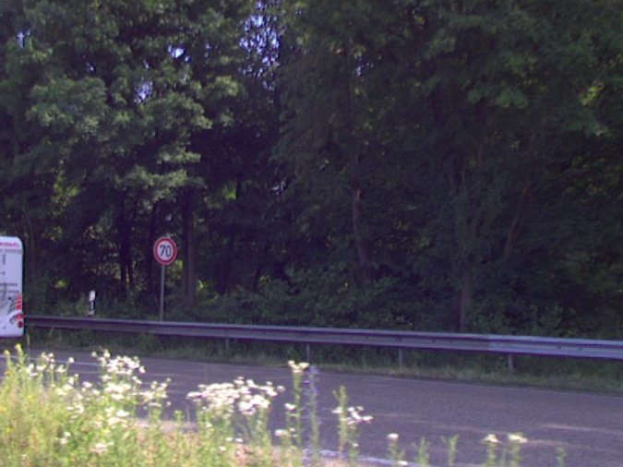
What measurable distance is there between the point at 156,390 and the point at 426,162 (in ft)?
31.5

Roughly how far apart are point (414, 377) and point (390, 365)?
935 millimetres

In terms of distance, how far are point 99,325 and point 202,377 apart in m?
6.71

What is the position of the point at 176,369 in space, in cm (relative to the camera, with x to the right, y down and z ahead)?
(-252, 246, 1689)

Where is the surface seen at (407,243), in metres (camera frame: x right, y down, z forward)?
(2.34, 0.24, 23.91)

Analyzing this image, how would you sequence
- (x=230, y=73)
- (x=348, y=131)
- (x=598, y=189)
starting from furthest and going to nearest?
(x=598, y=189)
(x=230, y=73)
(x=348, y=131)

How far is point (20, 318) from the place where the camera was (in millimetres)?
18456

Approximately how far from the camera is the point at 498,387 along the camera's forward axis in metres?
14.8

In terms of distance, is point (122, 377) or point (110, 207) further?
point (110, 207)

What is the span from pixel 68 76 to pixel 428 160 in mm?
10071

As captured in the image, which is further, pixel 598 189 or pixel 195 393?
pixel 598 189

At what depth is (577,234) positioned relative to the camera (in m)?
22.1

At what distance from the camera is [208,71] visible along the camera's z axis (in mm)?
28619

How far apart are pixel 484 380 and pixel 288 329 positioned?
6.57 m

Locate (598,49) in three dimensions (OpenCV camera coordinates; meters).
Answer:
(4.77, -3.02, 16.55)

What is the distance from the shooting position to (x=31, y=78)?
24119 mm

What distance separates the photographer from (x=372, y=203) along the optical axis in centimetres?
2429

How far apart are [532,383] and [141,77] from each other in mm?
12925

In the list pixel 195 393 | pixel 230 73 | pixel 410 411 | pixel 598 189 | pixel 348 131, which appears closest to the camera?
pixel 410 411

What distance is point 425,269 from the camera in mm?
19850

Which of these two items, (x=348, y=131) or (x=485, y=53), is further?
(x=348, y=131)

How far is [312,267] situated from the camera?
25082 mm

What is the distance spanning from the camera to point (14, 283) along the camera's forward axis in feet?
60.0
